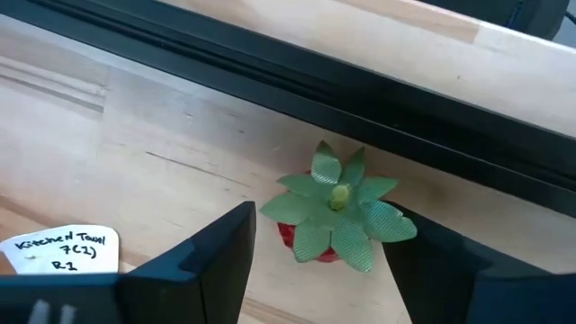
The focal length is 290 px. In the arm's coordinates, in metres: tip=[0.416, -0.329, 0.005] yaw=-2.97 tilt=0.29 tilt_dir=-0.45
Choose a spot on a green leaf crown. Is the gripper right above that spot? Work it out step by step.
Green leaf crown: pixel (333, 216)
Where the gripper would land: (322, 212)
Error right in the image ≈ 0.006 m
Error up in the image ≈ 0.008 m
Image right, in the arm's axes = (cos(yaw), sin(yaw)) = (cos(-2.97), sin(-2.97)) = (-0.985, -0.171)
Image up, in the arm's axes = (-sin(yaw), cos(yaw)) = (0.171, -0.985)
Move = error right * image right + error up * image up = 0.006 * (-0.985, -0.171) + 0.008 * (0.171, -0.985) = (-0.005, -0.009) m
Goal = tip + move = (0.416, -0.329) + (-0.005, -0.009) = (0.411, -0.338) m
Distance to move = sqrt((-0.005)^2 + (-0.009)^2) = 0.010 m
Lined up (within 0.02 m)? 0.010 < 0.02, so yes
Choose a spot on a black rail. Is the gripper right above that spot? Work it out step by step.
Black rail: pixel (361, 99)
Where the gripper would land: (322, 212)
Error right in the image ≈ 0.012 m
Error up in the image ≈ 0.042 m
Image right, in the arm's axes = (cos(yaw), sin(yaw)) = (cos(-2.97), sin(-2.97)) = (-0.985, -0.171)
Image up, in the arm's axes = (-sin(yaw), cos(yaw)) = (0.171, -0.985)
Move = error right * image right + error up * image up = 0.012 * (-0.985, -0.171) + 0.042 * (0.171, -0.985) = (-0.005, -0.043) m
Goal = tip + move = (0.416, -0.329) + (-0.005, -0.043) = (0.411, -0.372) m
Distance to move = sqrt((-0.005)^2 + (-0.043)^2) = 0.043 m
Lined up (within 0.02 m)? 0.043 >= 0.02, so no
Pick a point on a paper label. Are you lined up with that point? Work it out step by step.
Paper label: pixel (62, 247)
Where the gripper would land: (322, 212)
Error right in the image ≈ -0.126 m
Error up in the image ≈ -0.029 m
Image right, in the arm's axes = (cos(yaw), sin(yaw)) = (cos(-2.97), sin(-2.97)) = (-0.985, -0.171)
Image up, in the arm's axes = (-sin(yaw), cos(yaw)) = (0.171, -0.985)
Move = error right * image right + error up * image up = -0.126 * (-0.985, -0.171) + (-0.029) * (0.171, -0.985) = (0.119, 0.050) m
Goal = tip + move = (0.416, -0.329) + (0.119, 0.050) = (0.535, -0.279) m
Distance to move = sqrt(0.119^2 + 0.050^2) = 0.129 m
Lined up (within 0.02 m)? 0.129 >= 0.02, so no
